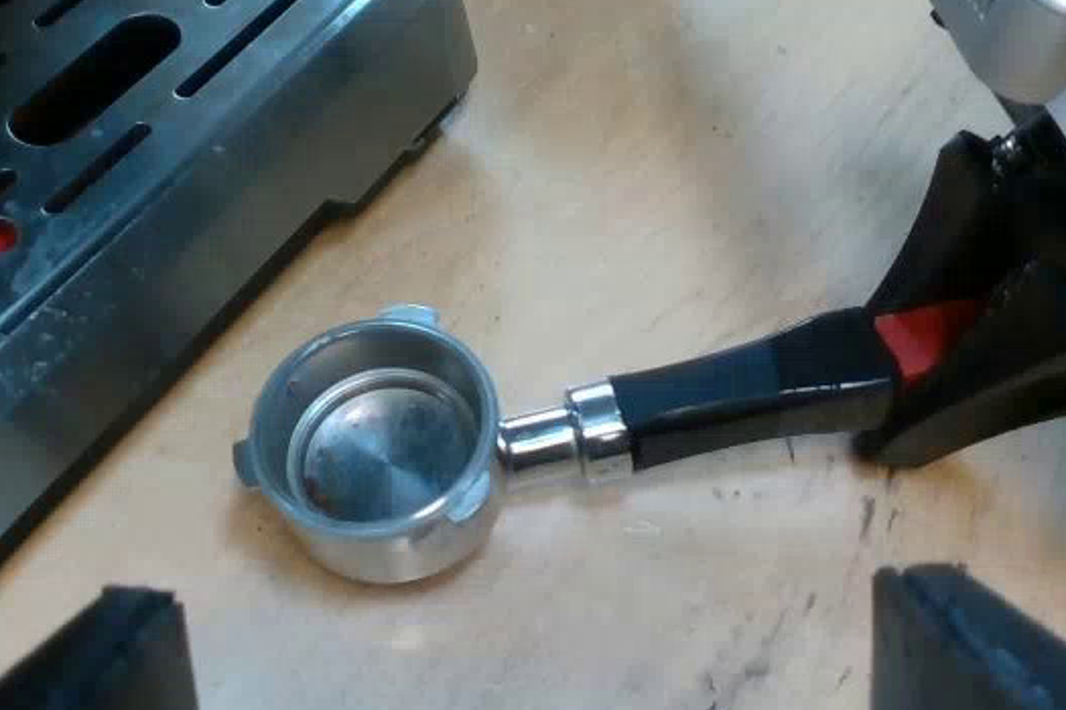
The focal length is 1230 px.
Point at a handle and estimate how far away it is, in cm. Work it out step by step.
Pixel: (821, 376)
Edge pixels: (630, 433), (892, 358)
Size in pixels = √((892 − 630)² + (433 − 358)²) = 273 px
Actual size ≈ 6.9 cm
Distance from the camera = focal length × actual size / size in pixels = 1230 × 6.9 / 273 = 31.1 cm
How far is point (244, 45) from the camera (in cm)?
33.6
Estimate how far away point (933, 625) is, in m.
0.10
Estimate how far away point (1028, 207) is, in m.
0.28
